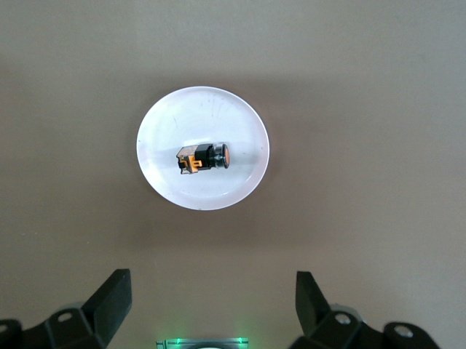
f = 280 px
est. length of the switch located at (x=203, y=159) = 70 millimetres
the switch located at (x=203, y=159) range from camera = 375 millimetres
